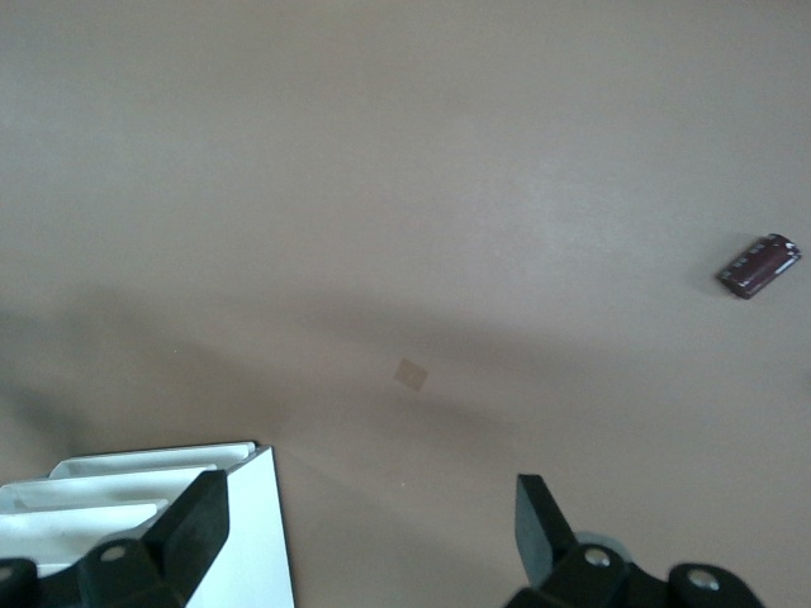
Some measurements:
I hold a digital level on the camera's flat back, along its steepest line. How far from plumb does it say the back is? 76 degrees.
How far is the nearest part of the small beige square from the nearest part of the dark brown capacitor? 10.6 inches.
